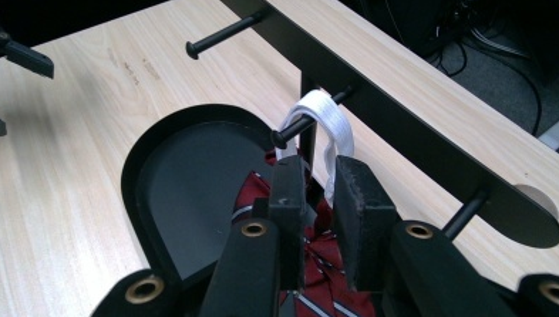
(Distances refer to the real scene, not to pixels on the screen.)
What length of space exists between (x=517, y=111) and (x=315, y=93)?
148.5 cm

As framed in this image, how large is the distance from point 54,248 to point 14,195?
3.27 inches

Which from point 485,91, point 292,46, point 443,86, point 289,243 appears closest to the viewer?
point 289,243

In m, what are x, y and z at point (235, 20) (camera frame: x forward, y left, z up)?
(0.476, 0.068, 0.212)

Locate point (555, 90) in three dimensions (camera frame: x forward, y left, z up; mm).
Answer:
(1290, -1186, 293)

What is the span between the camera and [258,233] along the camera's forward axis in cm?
6.7

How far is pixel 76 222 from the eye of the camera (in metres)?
0.301

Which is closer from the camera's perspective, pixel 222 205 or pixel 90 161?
pixel 222 205

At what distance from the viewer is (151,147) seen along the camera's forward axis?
334mm

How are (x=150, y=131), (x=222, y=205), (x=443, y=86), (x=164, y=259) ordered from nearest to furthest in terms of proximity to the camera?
1. (x=164, y=259)
2. (x=222, y=205)
3. (x=150, y=131)
4. (x=443, y=86)

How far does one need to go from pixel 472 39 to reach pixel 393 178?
5.046 ft

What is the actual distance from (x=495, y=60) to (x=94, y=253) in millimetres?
1716

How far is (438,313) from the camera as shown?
0.155 feet

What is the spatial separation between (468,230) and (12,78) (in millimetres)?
576

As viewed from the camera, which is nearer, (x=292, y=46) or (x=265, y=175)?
(x=292, y=46)

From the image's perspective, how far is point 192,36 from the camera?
1.498 feet

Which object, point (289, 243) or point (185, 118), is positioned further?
point (185, 118)

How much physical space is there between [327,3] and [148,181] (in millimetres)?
393

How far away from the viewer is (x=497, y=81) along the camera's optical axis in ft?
4.385

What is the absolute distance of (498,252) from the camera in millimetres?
274

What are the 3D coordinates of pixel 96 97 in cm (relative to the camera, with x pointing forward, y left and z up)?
(39.4, 23.2, 7.7)

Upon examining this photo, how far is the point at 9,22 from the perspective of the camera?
19.54 inches

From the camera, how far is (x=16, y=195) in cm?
31.9
